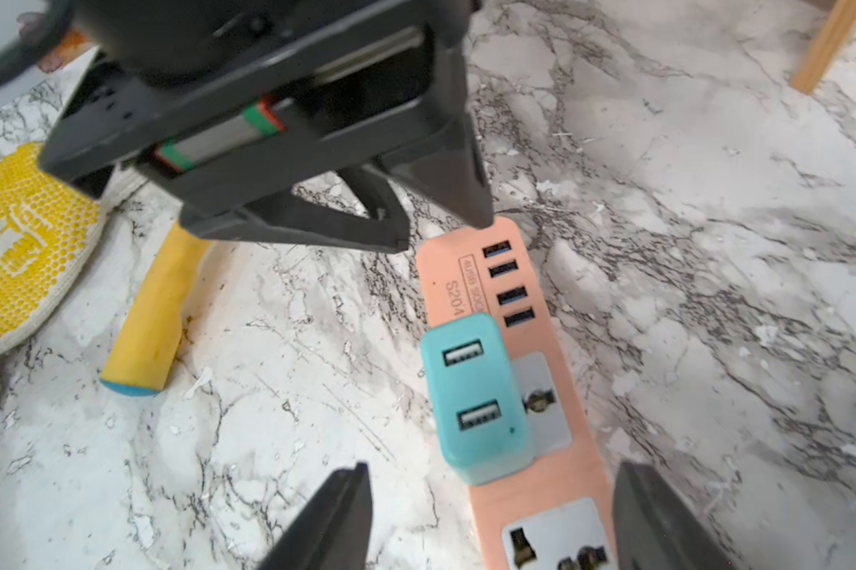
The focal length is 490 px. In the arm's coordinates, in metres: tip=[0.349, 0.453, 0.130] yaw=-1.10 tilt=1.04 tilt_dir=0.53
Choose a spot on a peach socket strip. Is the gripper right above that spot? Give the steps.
Peach socket strip: pixel (555, 550)
Where the gripper would land: (502, 524)
Gap right in the image ≈ 0.017 m
Gap up in the image ≈ -0.006 m
Image right, in the arm's axes = (cos(yaw), sin(yaw)) = (cos(-1.10), sin(-1.10)) = (0.454, -0.891)
Image up, in the arm's axes = (-sin(yaw), cos(yaw)) = (0.891, 0.454)
Move = gap right × image right + gap up × image up = 0.017 × (0.454, -0.891) + (-0.006) × (0.891, 0.454) = (0.002, -0.018) m
New position = tip + move = (0.349, 0.453) + (0.002, -0.018) = (0.351, 0.435) m
Distance to move = √(0.002² + (-0.018)²) = 0.018 m
Lined up (within 0.02 m)? 0.018 < 0.02, so yes
